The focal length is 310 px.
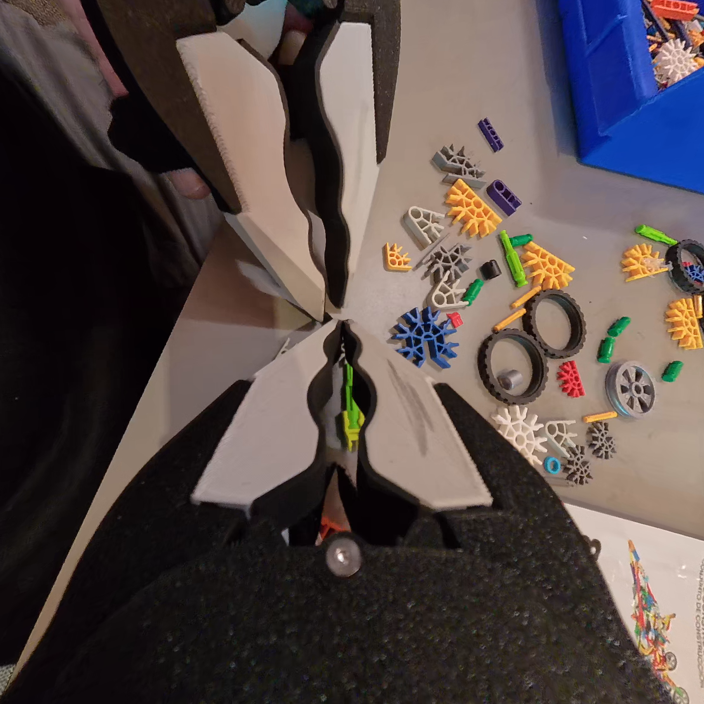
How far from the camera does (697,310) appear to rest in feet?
0.802

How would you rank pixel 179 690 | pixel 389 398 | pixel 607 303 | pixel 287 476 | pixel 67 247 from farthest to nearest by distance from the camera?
1. pixel 607 303
2. pixel 67 247
3. pixel 389 398
4. pixel 287 476
5. pixel 179 690

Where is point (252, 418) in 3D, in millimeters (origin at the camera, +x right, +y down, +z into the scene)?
(-27, 18, 82)

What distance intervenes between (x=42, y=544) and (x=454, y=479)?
0.157 meters

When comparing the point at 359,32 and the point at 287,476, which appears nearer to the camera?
the point at 287,476

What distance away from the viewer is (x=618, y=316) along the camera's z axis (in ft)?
0.732

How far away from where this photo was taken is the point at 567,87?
248 millimetres

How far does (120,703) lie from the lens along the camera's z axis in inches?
1.42

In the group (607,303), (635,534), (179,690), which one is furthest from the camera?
(607,303)

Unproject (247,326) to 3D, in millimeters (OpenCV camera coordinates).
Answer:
(-51, -12, 150)

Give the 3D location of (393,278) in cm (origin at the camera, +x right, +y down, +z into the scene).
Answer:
(2.3, -4.1, 17.7)

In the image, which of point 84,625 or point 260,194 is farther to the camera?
point 260,194

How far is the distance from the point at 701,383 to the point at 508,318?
17.5cm

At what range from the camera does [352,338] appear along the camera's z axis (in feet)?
0.400

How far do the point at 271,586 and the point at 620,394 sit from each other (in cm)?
24.1

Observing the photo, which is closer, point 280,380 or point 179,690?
point 179,690

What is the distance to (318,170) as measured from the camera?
128 mm

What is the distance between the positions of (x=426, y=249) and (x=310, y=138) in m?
0.093

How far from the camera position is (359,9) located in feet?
0.330

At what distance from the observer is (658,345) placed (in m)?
0.230

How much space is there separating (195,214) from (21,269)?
0.496 ft

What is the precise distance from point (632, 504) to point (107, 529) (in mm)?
271

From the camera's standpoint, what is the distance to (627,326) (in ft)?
0.734
